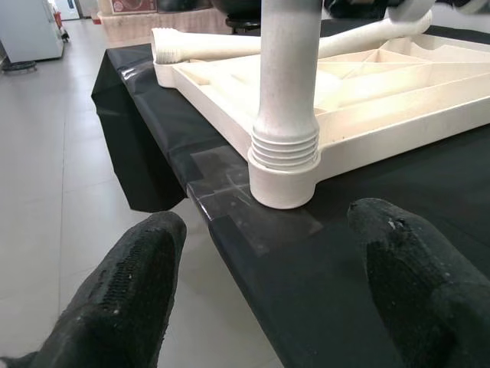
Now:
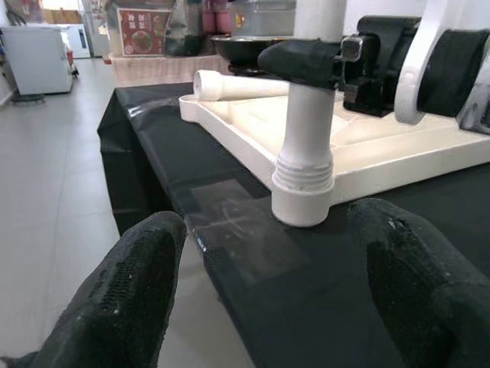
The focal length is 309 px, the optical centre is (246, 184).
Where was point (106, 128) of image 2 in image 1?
[101, 93]
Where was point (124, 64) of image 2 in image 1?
[114, 22]
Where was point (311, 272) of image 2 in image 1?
[324, 239]
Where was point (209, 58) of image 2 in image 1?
[205, 12]
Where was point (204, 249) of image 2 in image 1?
[209, 219]
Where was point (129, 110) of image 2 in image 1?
[123, 73]
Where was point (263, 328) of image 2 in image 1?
[276, 300]
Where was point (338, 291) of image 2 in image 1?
[354, 258]
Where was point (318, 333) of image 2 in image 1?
[334, 303]
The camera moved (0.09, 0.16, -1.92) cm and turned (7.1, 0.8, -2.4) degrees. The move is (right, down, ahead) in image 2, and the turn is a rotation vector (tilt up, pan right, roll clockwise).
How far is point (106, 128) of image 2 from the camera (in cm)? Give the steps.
Same point in image 1: (101, 93)
Lens distortion: small
Corrected for the turn = (101, 93) rotated by (-7.1, -0.8, 2.4) degrees = (103, 127)
Shift in x = 103 - 106 = -3 px, too small to triangulate
Estimated depth ≈ 73.2 cm
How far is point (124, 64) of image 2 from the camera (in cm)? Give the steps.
Same point in image 1: (114, 22)
Lens distortion: small
Corrected for the turn = (114, 22) rotated by (-7.1, -0.8, 2.4) degrees = (122, 62)
Shift in x = 122 - 124 = -2 px, too small to triangulate
Estimated depth ≈ 117.9 cm
